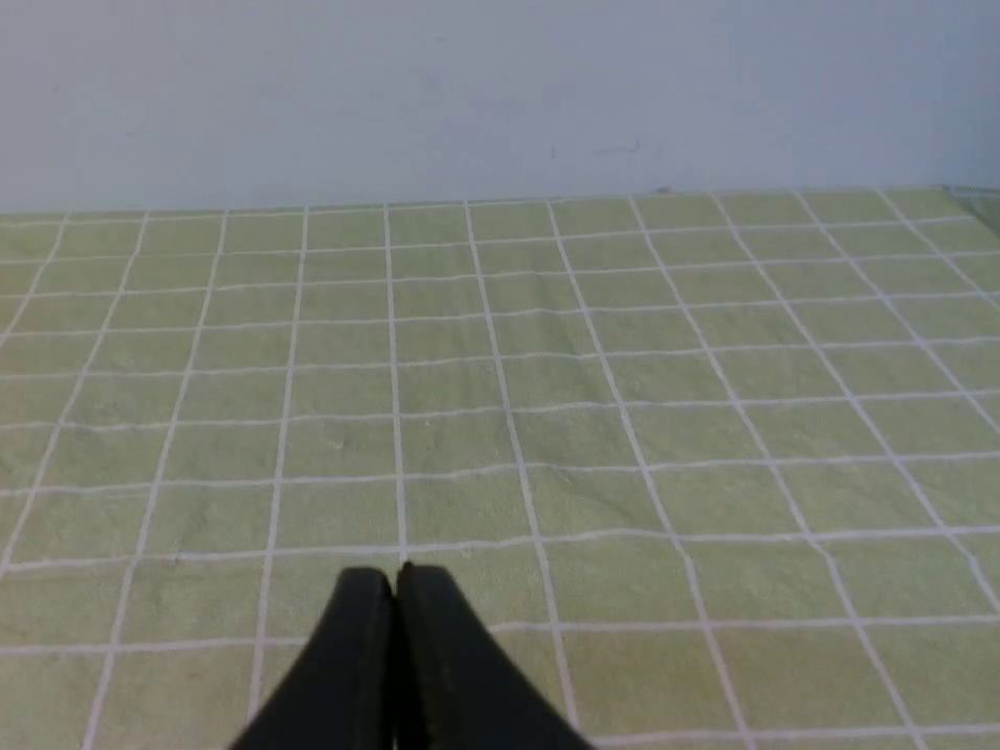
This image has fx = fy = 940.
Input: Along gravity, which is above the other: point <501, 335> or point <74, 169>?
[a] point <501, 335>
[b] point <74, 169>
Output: b
